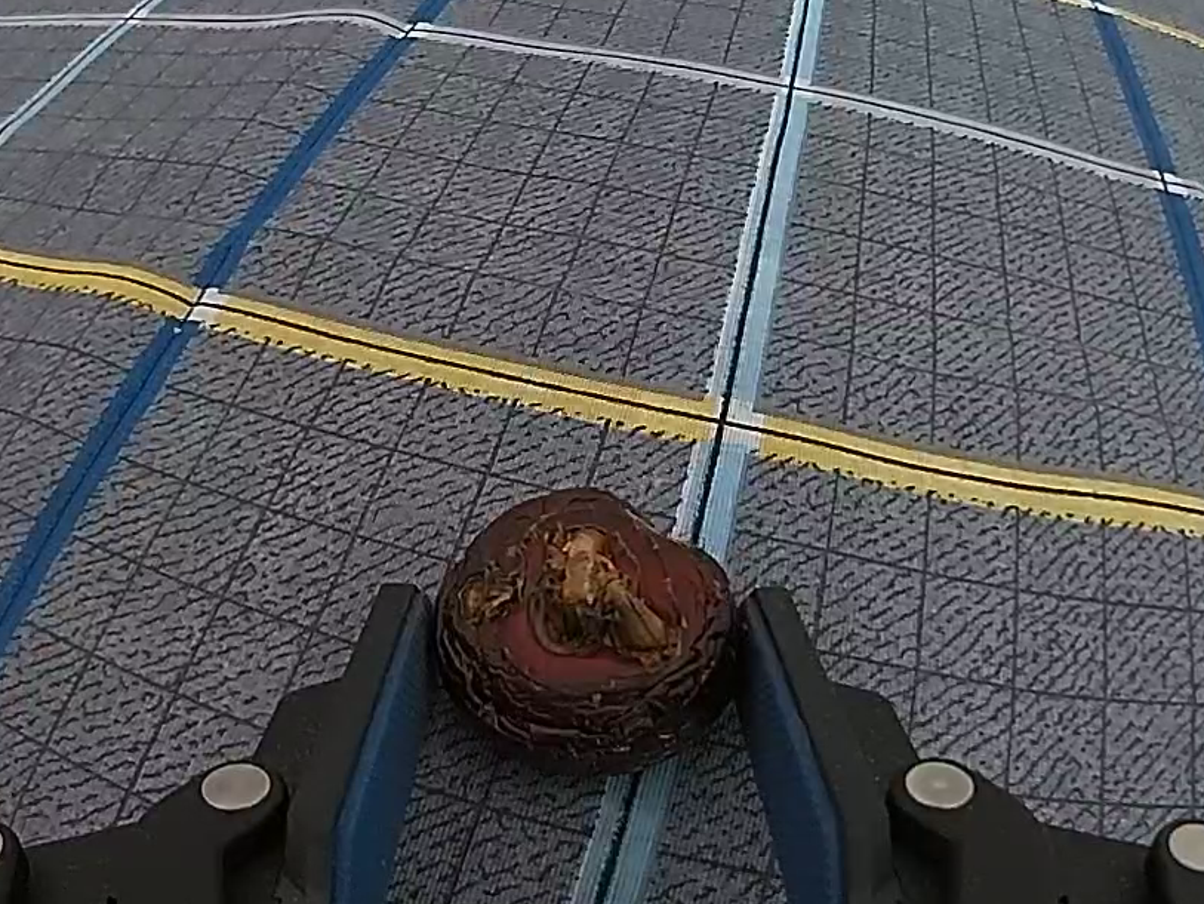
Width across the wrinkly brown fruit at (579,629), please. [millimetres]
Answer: 38
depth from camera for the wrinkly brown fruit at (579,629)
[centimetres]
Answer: 10.4
